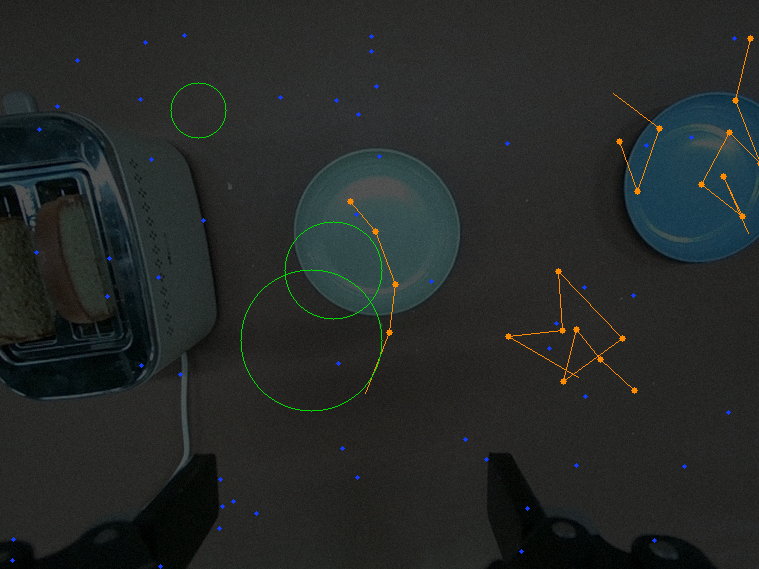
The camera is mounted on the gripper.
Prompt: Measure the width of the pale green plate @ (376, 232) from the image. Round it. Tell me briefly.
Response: To fit around the pale green plate @ (376, 232), the fingers should spread 20cm.

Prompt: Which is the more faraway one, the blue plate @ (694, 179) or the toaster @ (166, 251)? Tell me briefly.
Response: For the blue plate @ (694, 179) versus the toaster @ (166, 251), the deeper object is the blue plate.

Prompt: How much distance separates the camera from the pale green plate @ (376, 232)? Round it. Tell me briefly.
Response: The camera is separated from the pale green plate @ (376, 232) by 57cm.

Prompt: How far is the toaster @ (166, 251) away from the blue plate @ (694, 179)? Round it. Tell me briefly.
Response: A string stretched from the toaster @ (166, 251) to the blue plate @ (694, 179) would measure 61cm.

